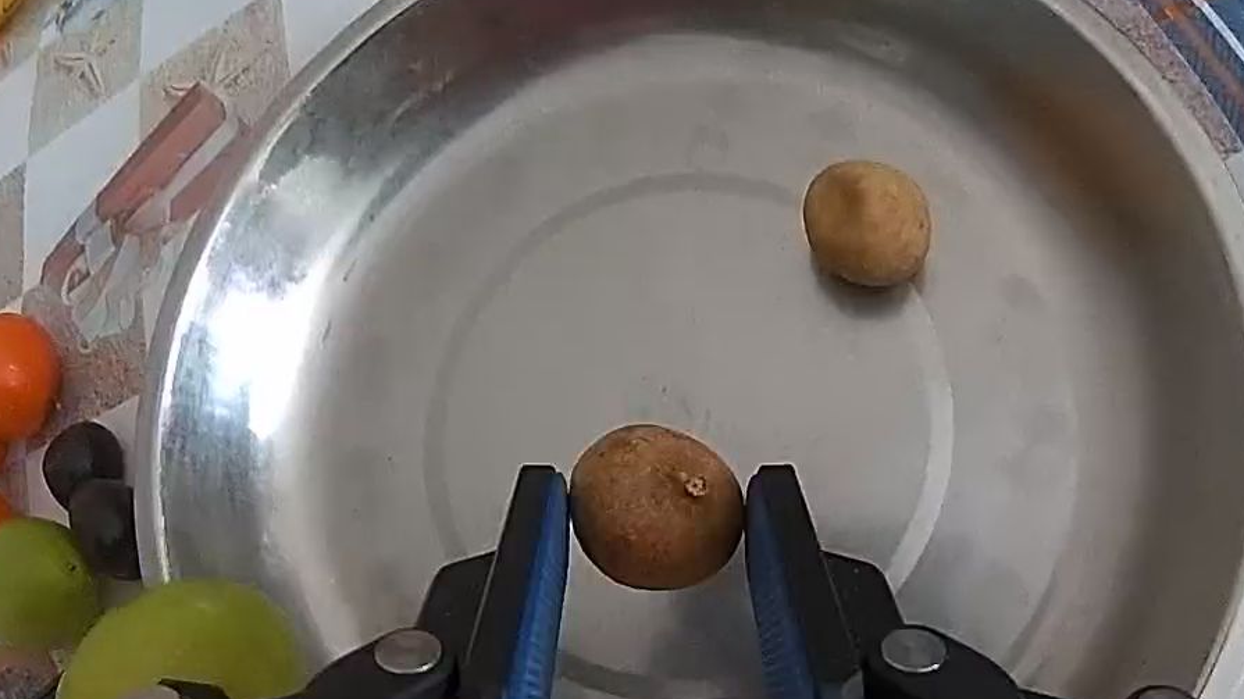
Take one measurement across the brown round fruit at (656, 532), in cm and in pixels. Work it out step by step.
Real span ~ 2.5 cm
Edge pixels: (656, 424), (656, 592)
Span in pixels = 592 - 424 = 168 px
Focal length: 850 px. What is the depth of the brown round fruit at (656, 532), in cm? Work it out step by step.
Distance from the camera = focal length * real span / span in pixels = 850 * 2.5 / 168 = 12.6 cm
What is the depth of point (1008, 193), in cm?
16.7
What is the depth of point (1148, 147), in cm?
13.9
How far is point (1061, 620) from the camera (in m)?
0.14
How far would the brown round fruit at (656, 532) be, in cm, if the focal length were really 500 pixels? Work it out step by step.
Distance from the camera = focal length * real span / span in pixels = 500 * 2.5 / 168 = 7.4 cm
